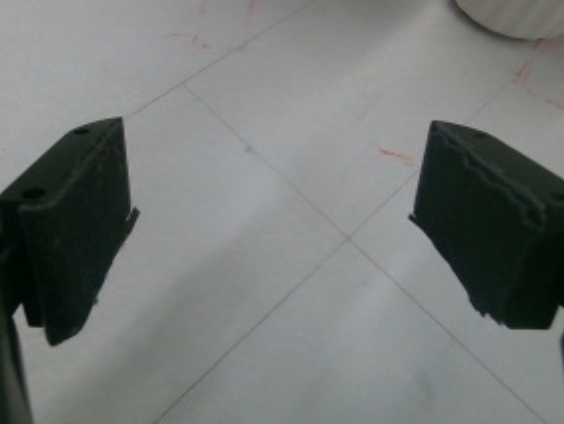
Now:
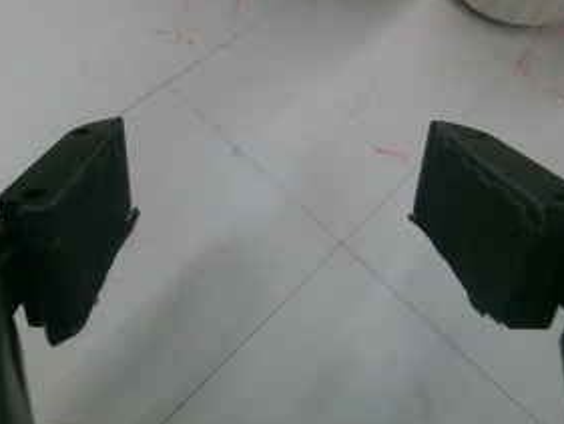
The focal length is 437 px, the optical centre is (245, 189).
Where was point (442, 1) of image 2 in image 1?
[446, 13]
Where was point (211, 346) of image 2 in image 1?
[223, 331]
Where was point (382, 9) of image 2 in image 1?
[389, 19]
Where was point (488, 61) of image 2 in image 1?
[489, 71]
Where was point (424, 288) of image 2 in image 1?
[426, 282]
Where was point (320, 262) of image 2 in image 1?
[327, 255]
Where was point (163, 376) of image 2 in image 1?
[177, 358]
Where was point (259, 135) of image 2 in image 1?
[271, 134]
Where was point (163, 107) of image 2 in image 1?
[179, 105]
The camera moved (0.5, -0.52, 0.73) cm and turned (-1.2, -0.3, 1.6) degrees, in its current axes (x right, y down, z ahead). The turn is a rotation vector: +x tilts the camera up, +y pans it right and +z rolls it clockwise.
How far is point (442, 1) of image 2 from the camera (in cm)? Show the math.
Match in image 1: (446, 13)
Lens distortion: small
Corrected for the turn = (446, 13) rotated by (1.2, 0.3, -1.6) degrees = (445, -4)
Disparity in y = -4 - 1 = -5 px, too small to triangulate
Depth by eye ≈ 20.3 cm
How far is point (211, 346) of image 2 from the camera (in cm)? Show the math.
Match in image 1: (223, 331)
Lens distortion: small
Corrected for the turn = (223, 331) rotated by (1.2, 0.3, -1.6) degrees = (229, 321)
Disparity in y = 321 - 346 = -25 px
Pixels from centre = 321 - 189 = 132 px
Depth = (focal length * move down - pixels from centre * move ahead) / disparity = (437 * (-0.52) - 132 * 0.73) / (-25) = (-227.24 - 96.36) / (-25) = -323.6 / (-25) = 12.9 cm
